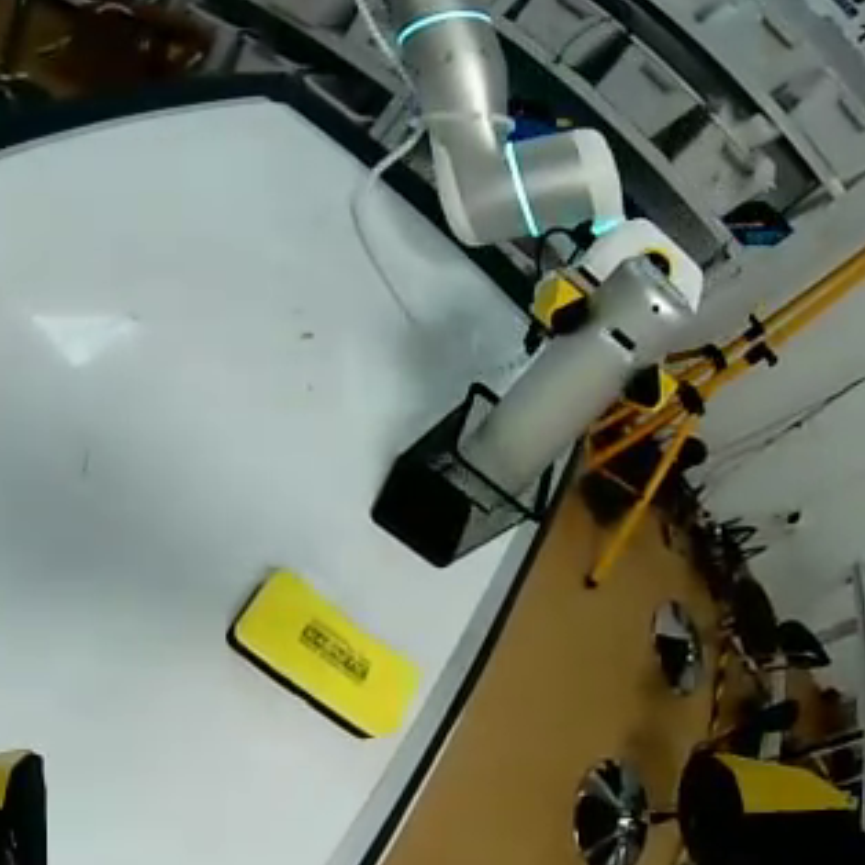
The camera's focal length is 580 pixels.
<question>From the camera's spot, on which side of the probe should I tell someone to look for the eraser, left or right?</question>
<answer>Left</answer>
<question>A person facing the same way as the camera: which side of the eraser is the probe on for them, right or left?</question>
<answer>Right</answer>
